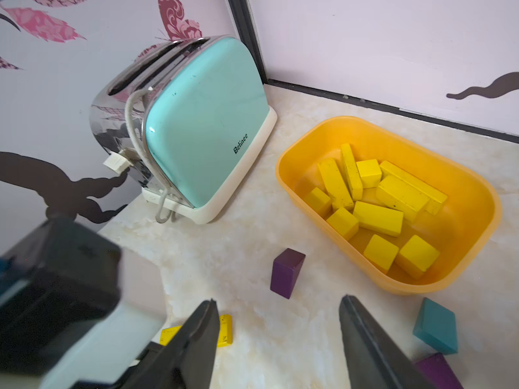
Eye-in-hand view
For a narrow frame that holds only half the photo, right or left, which half should go in so the orange-yellow plastic tub located at <458, 231> is included? Format: JSON

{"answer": "right"}

If the mint-green toaster located at <188, 96> were moved to the other side of the teal cube located at <434, 327>, which way would it travel in the picture, left or right? Format: JSON

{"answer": "right"}

If a tool sweeps the teal cube located at <434, 327> leftward in the camera image, does the teal cube located at <434, 327> get closer to the mint-green toaster located at <188, 96>? Format: JSON

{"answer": "yes"}

Trimming the picture strip by strip from its bottom, does the mint-green toaster located at <188, 96> survive longer than the purple cube located at <287, 262>? Format: JSON

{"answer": "yes"}

If you read the image row by row starting at the top edge, which of the teal cube located at <434, 327> or the mint-green toaster located at <188, 96> comes up first? Format: JSON

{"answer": "the mint-green toaster"}

Suppose two grippers wait at opposite side edges of the image. Which one, left or right, has the longer reach to the orange-yellow plastic tub located at <458, 231>? Format: JSON

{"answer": "left"}

